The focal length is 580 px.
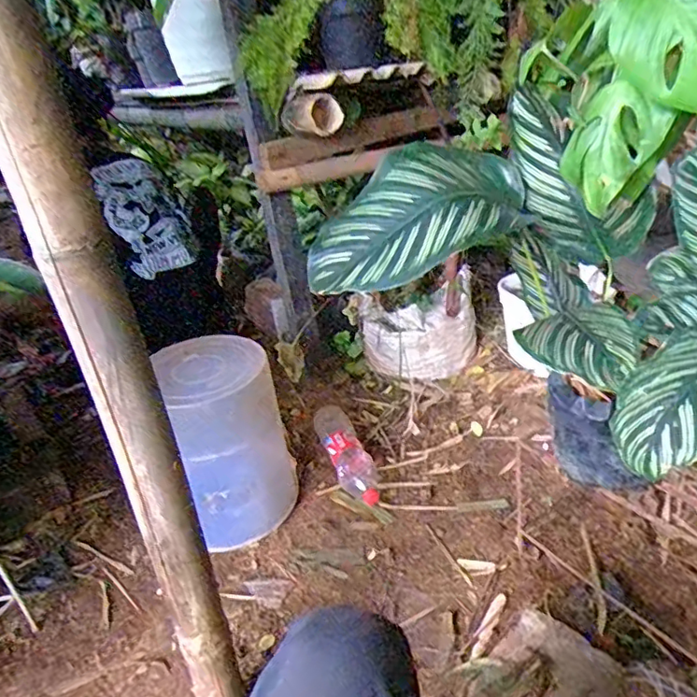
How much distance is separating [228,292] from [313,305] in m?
0.995

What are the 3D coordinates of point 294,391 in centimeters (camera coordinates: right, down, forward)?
(-14.9, 11.8, 160.1)

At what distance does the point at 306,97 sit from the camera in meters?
1.139

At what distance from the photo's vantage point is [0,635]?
103.9 cm

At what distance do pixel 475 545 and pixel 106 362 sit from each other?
83.8 centimetres

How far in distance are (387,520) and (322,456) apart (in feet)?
0.857

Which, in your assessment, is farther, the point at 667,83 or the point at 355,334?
the point at 355,334

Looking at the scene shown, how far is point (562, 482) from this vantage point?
4.062 feet

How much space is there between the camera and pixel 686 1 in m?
0.454

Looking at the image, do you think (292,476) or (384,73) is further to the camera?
(292,476)

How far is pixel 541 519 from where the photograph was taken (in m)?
1.134

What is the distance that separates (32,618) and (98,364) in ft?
2.674

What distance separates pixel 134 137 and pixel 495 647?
7.190 ft

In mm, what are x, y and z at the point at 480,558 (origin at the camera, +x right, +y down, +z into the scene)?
(252, 400, 1096)

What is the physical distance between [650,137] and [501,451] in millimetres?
913

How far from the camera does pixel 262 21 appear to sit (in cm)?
110.9

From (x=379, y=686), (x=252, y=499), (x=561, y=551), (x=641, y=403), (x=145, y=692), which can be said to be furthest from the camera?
(x=252, y=499)

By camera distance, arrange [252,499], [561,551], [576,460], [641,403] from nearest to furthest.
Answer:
[641,403]
[576,460]
[561,551]
[252,499]

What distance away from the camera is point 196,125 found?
200.4 cm

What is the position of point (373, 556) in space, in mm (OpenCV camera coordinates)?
(48, 407, 1125)

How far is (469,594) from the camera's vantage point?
3.323ft

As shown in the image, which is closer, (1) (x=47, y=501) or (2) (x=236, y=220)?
(1) (x=47, y=501)

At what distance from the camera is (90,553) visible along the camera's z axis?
1.209 m
